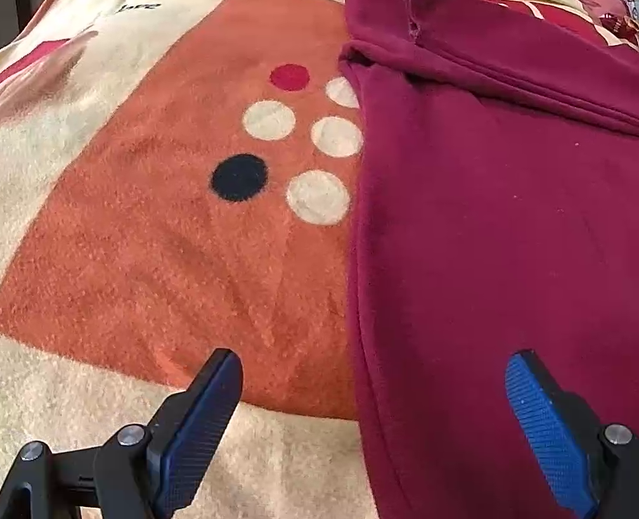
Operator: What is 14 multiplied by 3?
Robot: 42
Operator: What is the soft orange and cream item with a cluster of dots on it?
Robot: It looks like a fuzzy blanket or bed cover.
Operator: How far is the maroon shirt at x=536, y=225 from where the picture was taken? Tell me briefly.
Robot: Somewhere near 182mm.
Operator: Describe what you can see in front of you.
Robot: A plain maroon piece of fabric, probably a garment, lies on the right over a fuzzy orange and cream cover. The cover has a cluster of cream, dark and red dots on it. Two black gripper fingers with blue pads reach in from the bottom corners.
Operator: Camera distance of pixel x=126, y=343? Tell me briefly.
Robot: Looks like 137mm.
Operator: Which is the closer of the two, pixel x=197, y=447 or pixel x=550, y=176? Tell me briefly.
Robot: Going with pixel x=197, y=447.
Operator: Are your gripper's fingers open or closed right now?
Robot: Open
Operator: How far away from the viewer does the blanket at x=123, y=213 sit? Answer in a sentence.
Robot: It's 166mm away.
